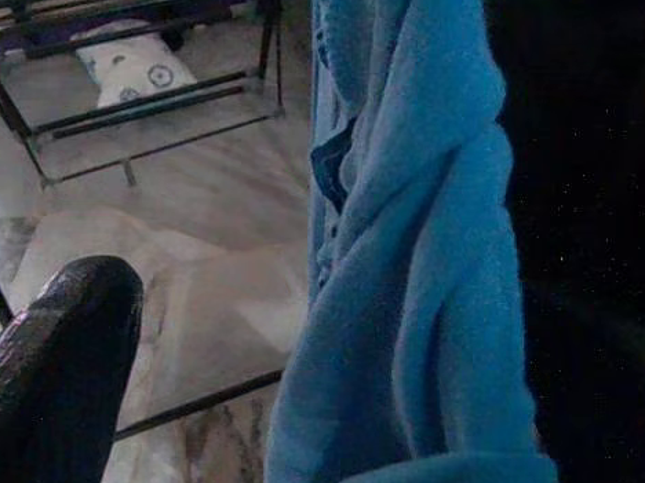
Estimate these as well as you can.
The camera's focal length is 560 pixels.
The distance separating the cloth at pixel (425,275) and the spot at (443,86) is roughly 21 mm.
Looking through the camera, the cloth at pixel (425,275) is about 63 mm away.
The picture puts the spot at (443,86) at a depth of 64 mm.
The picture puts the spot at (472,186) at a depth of 63 mm.
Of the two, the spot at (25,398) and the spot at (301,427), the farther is the spot at (301,427).
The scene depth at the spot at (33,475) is 60 mm.
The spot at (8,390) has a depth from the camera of 60 mm.
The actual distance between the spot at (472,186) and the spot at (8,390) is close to 56 mm.
